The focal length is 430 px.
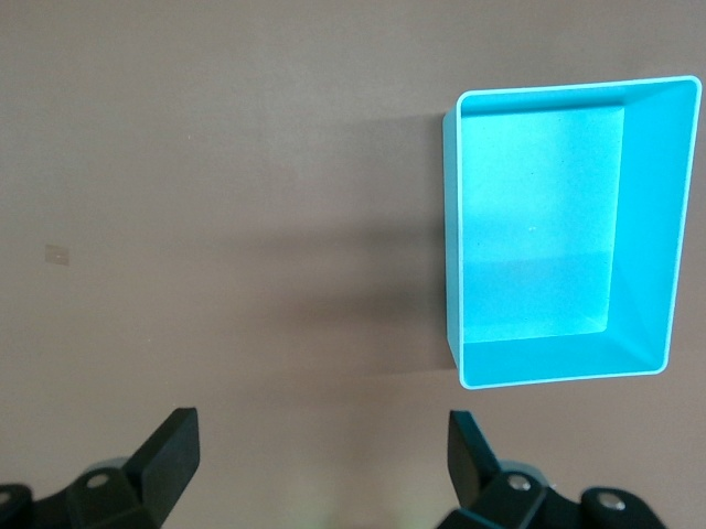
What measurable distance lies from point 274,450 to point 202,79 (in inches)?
19.61

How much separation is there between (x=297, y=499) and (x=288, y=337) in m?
0.260

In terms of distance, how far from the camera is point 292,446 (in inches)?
23.97

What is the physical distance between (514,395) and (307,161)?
0.426 m

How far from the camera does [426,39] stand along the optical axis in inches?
19.11

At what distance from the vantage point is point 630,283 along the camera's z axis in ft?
1.716

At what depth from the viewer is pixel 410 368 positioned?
584 mm

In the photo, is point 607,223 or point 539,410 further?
point 539,410

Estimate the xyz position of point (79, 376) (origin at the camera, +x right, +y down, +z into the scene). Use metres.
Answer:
(-0.375, 0.150, 0.574)

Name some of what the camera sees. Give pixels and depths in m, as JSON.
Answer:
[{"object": "box", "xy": [648, 220], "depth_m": 0.486}]

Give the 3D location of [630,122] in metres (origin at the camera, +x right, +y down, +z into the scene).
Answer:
(0.324, -0.169, 0.499)

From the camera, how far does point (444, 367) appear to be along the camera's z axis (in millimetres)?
585

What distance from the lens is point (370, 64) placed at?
0.491m

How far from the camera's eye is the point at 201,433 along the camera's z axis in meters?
0.600

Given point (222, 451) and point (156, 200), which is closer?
point (156, 200)

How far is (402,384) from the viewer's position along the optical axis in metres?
0.589

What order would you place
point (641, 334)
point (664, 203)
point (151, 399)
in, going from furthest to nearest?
point (151, 399) → point (641, 334) → point (664, 203)

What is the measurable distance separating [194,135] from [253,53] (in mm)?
116
